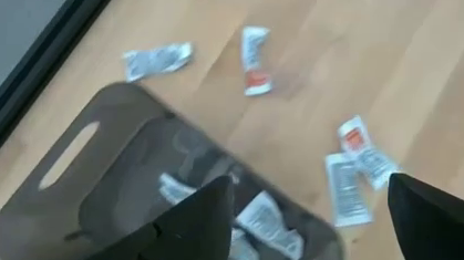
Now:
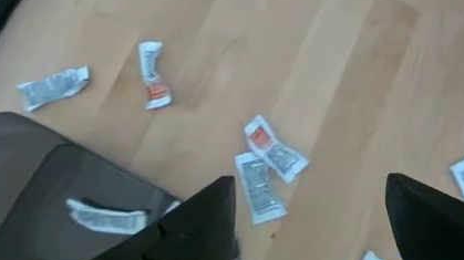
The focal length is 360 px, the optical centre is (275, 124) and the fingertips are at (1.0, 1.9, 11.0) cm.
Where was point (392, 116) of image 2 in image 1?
out of view
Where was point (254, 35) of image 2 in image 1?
[358, 34]
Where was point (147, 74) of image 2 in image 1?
[248, 60]
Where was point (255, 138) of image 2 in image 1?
[349, 139]
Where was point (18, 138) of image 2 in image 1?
[128, 108]
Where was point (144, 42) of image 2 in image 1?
[248, 27]
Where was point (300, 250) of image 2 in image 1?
out of view
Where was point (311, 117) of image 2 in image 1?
[407, 126]
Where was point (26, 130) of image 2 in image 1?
[137, 101]
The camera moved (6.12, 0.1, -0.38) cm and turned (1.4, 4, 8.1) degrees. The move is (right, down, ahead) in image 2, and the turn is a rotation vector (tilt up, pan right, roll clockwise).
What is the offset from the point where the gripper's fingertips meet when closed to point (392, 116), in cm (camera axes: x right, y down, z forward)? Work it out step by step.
Match in image 1: out of view, so can't triangulate
Estimated depth ≈ 33.5 cm
Right of the camera = (x − centre x) × depth / focal length = (392 − 275) × 33.5 / 360 = 10.9 cm
Down from the camera = (y − centre y) × depth / focal length = (116 − 124) × 33.5 / 360 = -0.7 cm
From the fingertips = (right, down, depth) − fingertips = (10.9, -0.7, 33.5) − (1.0, 1.9, 11.0) = (9.9, -2.6, 22.5) cm
Between the fingers? no
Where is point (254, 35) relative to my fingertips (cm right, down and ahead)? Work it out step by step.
Match in image 1: (358, 34)
Lens distortion: small
With the camera's turn undone = (358, 34) rotated by (-1.4, -4, -8.1) degrees = (319, 35)
Shift in x = 319 − 254 = 65 px
Pixels from centre = 319 − 275 = 44 px
Depth = (focal length × move right − pixels from centre × move ahead) / shift = (360 × 6.12 − 44 × (-0.38)) / 65 = (2203.2 − (-16.72)) / 65 = 2219.92 / 65 = 34.2 cm
Right of the camera = (x − centre x) × depth / focal length = (254 − 275) × 34.2 / 360 = -2.0 cm
Down from the camera = (y − centre y) × depth / focal length = (35 − 124) × 34.2 / 360 = -8.5 cm
From the fingertips = (right, down, depth) − fingertips = (-2.0, -8.5, 34.2) − (1.0, 1.9, 11.0) = (-3.0, -10.4, 23.2) cm
Between the fingers? no
